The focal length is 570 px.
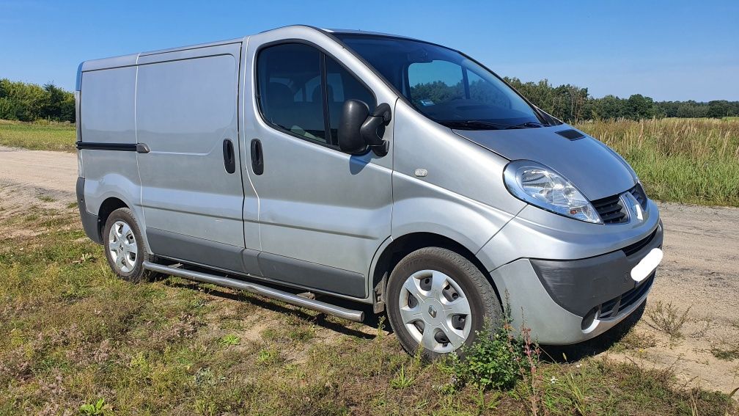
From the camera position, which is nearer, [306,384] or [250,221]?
[306,384]

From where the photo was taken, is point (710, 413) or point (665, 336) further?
point (665, 336)

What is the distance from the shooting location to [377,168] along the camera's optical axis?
356 cm

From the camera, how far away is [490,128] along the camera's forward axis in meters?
3.57

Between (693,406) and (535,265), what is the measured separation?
1020 mm

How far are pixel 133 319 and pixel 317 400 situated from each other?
226 cm

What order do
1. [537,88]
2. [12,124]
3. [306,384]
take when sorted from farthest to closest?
[12,124] → [537,88] → [306,384]

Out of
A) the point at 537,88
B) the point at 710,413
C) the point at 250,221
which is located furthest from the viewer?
the point at 537,88

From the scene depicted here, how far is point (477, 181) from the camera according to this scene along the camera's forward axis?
3180 mm

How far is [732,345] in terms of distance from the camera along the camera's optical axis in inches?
143

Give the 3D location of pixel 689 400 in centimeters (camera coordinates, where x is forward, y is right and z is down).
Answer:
(291, 164, 99)

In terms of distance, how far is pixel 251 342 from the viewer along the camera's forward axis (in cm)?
410

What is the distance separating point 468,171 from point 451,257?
1.64ft

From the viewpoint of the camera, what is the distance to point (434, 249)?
335 cm

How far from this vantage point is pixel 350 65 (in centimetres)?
373

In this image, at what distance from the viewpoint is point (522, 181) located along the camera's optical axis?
311 centimetres

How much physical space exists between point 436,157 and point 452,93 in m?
0.86

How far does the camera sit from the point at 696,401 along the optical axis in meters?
2.88

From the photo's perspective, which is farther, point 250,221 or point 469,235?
point 250,221

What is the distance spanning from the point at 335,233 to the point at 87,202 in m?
3.53

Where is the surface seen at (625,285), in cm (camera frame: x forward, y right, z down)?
(319, 144, 44)

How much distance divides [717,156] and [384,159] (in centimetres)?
878

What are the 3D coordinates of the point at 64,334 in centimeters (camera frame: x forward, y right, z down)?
(427, -230, 96)
